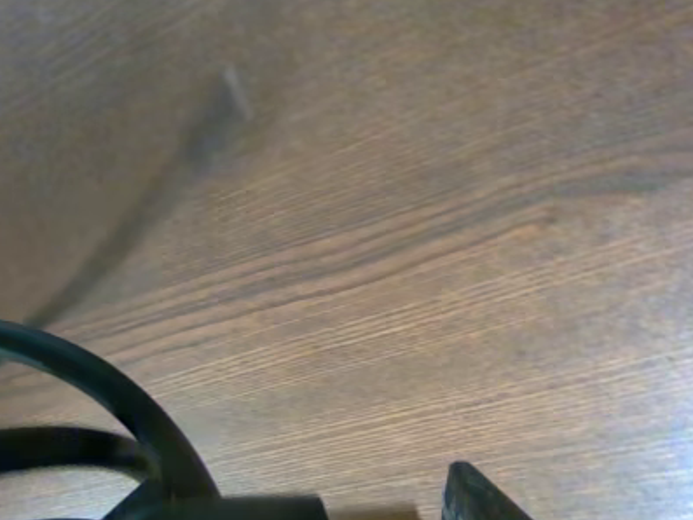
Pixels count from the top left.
Is the surface at (27, 419) in front of the surface at (390, 295), as seen from the camera?
nope
I'd like the distance from the camera to the surface at (369, 253).
around 29.0 centimetres
depth from camera for the surface at (412, 105)
around 28.1 centimetres
